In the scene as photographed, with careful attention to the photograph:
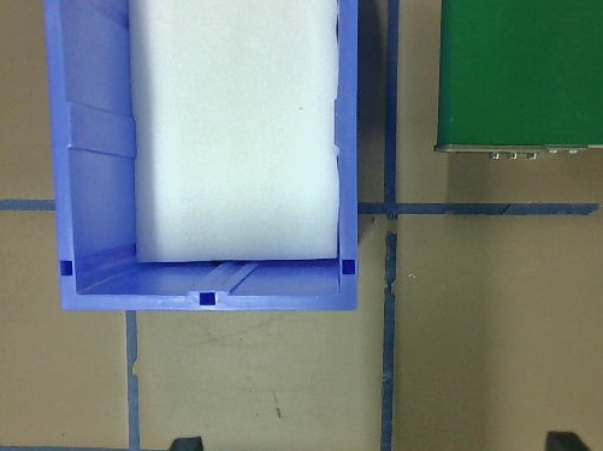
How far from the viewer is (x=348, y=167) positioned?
1.202ft

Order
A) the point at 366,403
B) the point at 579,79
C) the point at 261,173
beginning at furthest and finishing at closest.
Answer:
the point at 366,403 → the point at 261,173 → the point at 579,79

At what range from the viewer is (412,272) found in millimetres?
500

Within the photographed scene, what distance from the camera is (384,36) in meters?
0.49

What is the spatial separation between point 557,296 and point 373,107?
0.24m

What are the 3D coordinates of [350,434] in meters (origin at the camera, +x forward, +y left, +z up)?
(0.516, -0.046, -0.198)

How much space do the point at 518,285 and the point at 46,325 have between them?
17.33 inches

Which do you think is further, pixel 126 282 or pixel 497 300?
pixel 497 300

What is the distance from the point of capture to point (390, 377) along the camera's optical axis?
1.670 feet

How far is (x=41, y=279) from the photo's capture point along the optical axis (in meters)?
0.53

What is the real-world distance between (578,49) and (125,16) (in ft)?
1.17

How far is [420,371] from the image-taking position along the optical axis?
506 mm

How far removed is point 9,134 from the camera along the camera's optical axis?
0.52m

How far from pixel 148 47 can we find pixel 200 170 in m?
0.11

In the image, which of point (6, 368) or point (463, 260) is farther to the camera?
point (6, 368)

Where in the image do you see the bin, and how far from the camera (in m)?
[210, 140], 0.473 m

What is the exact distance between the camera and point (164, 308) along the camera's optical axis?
0.38m

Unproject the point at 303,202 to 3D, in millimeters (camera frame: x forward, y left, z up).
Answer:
(471, -2, 19)
